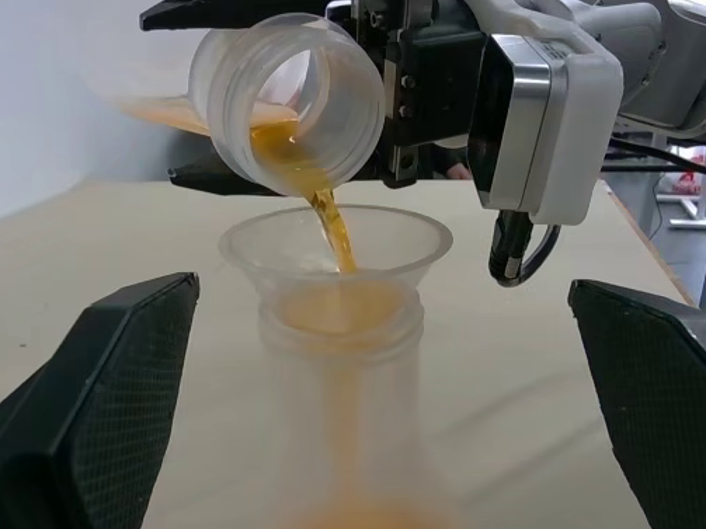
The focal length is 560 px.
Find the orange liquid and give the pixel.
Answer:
(326, 209)

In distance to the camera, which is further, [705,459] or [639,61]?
[639,61]

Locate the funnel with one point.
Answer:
(334, 250)

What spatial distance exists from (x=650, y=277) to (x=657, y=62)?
0.248 m

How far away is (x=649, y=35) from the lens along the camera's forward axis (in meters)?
0.229

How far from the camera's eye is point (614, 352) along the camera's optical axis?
0.285ft

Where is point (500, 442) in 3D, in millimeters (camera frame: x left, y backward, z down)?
(-74, -277, 89)

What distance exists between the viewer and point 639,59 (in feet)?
0.770

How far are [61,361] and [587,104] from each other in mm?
121

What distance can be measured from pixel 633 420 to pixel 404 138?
108mm

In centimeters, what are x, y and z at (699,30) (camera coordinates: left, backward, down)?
(-15.4, -24.3, -10.5)

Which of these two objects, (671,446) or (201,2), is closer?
(671,446)

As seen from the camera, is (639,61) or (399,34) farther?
(639,61)

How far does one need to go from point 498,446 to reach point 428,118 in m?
0.180

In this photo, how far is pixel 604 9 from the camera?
209 mm

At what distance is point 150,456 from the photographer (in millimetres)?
75

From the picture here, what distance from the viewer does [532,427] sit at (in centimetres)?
28.6

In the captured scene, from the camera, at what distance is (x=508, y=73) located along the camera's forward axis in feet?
0.440

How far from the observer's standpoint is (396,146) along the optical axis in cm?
16.8
